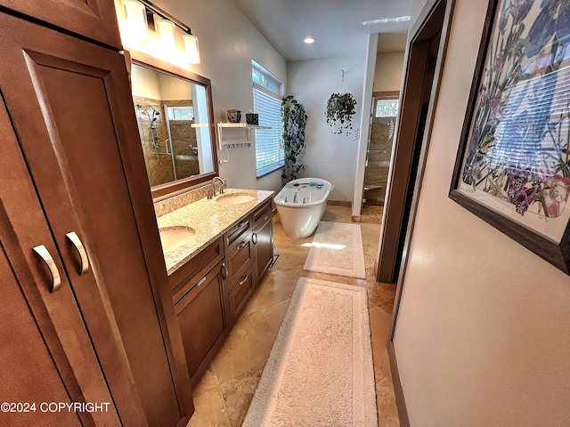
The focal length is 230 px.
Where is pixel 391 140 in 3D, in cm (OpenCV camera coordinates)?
(187, -128, 405)

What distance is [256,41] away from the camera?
296 cm

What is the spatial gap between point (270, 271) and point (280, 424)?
4.73 ft

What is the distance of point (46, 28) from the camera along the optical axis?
1.72ft

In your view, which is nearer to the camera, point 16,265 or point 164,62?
point 16,265

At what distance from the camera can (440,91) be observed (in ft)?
3.39

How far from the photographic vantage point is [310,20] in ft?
8.84

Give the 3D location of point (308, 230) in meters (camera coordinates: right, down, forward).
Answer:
(0.34, 0.25, 3.36)

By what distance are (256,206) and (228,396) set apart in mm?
1259

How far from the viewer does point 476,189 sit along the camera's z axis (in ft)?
2.22

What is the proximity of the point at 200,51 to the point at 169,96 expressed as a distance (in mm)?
566

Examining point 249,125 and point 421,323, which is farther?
point 249,125

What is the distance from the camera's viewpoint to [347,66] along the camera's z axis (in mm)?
4055

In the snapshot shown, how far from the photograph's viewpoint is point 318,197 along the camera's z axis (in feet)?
12.9

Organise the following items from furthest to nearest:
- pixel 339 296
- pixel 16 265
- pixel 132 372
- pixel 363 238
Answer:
pixel 363 238, pixel 339 296, pixel 132 372, pixel 16 265

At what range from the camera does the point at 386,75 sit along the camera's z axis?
3795mm

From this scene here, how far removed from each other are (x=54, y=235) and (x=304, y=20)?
3.21m

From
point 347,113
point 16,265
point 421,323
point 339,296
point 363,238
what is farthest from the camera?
point 347,113

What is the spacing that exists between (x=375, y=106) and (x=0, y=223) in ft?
14.6

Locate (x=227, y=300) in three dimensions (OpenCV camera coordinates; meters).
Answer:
(-0.41, 0.62, 1.65)

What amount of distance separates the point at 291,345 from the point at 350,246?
1.74 meters

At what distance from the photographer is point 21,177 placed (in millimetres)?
506

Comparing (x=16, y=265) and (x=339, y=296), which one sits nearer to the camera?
(x=16, y=265)
